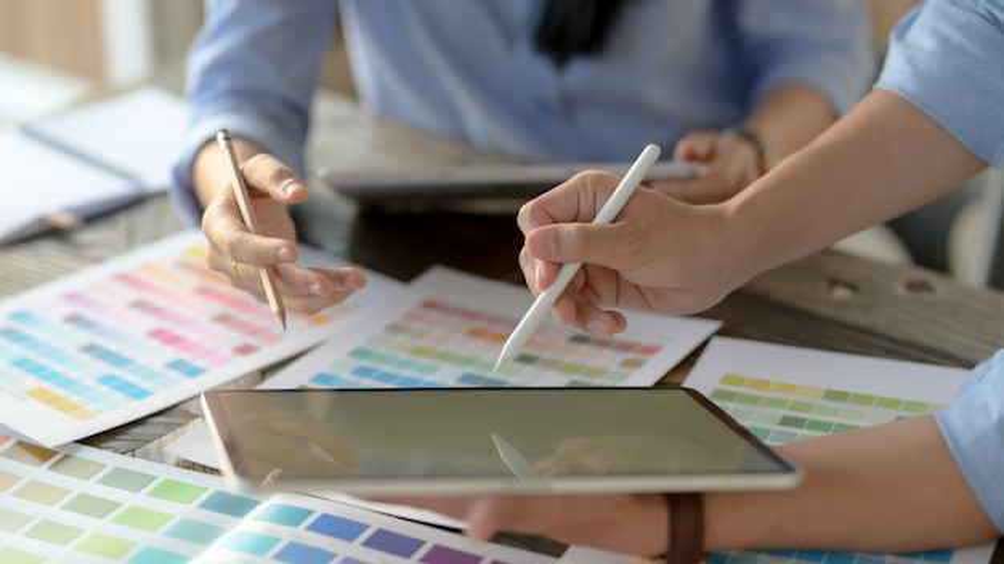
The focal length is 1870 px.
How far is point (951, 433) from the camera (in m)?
0.929
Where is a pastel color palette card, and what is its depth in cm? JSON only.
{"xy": [470, 348], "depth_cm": 112.5}
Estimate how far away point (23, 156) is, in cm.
141.1
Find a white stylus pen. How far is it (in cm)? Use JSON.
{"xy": [573, 268], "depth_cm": 98.6}
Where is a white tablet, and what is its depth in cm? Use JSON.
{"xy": [486, 441], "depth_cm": 90.5}
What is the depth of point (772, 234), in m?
1.048
